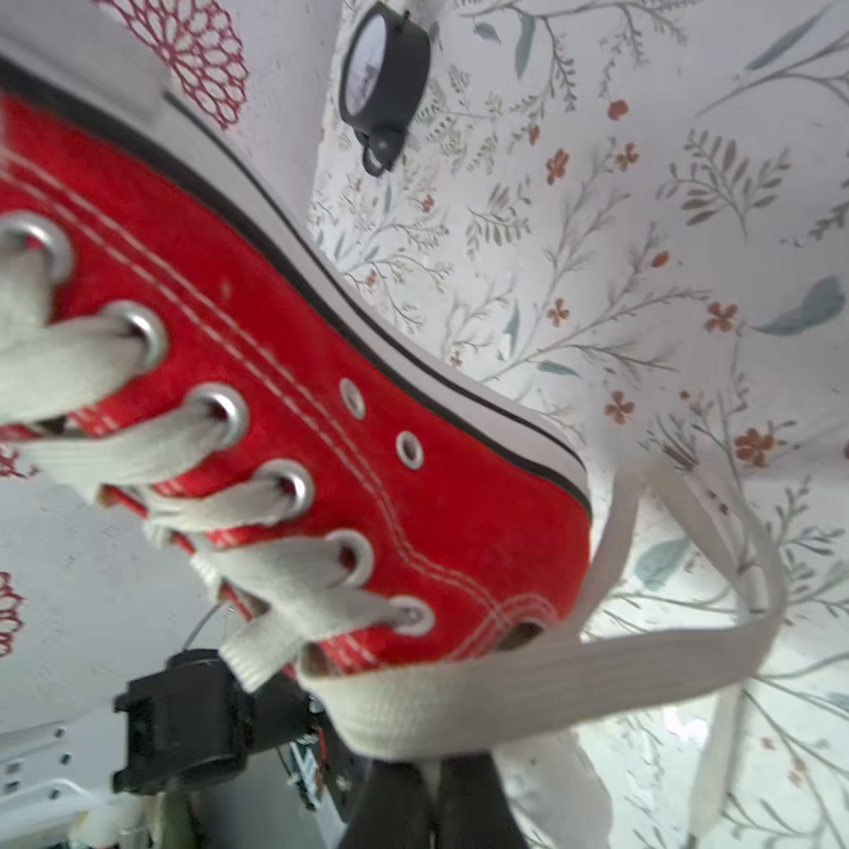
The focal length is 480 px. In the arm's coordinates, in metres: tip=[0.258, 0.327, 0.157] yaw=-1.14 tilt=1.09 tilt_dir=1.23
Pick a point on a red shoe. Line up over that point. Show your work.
Red shoe: pixel (87, 298)
Going straight down, the gripper lands at: (742, 612)
Error right in the picture ≈ 0.004 m
Error up in the picture ≈ 0.059 m
Picture right, in the arm's axes = (cos(yaw), sin(yaw)) = (cos(-1.14), sin(-1.14)) = (0.418, -0.909)
Picture up, in the arm's axes = (-sin(yaw), cos(yaw)) = (0.909, 0.418)
Move = error right × picture right + error up × picture up = 0.004 × (0.418, -0.909) + 0.059 × (0.909, 0.418) = (0.055, 0.021) m
Goal = tip + move = (0.258, 0.327) + (0.055, 0.021) = (0.313, 0.348) m
Distance to move = √(0.055² + 0.021²) = 0.059 m
Lined up to begin with (within 0.02 m)? 0.059 ≥ 0.02, so no
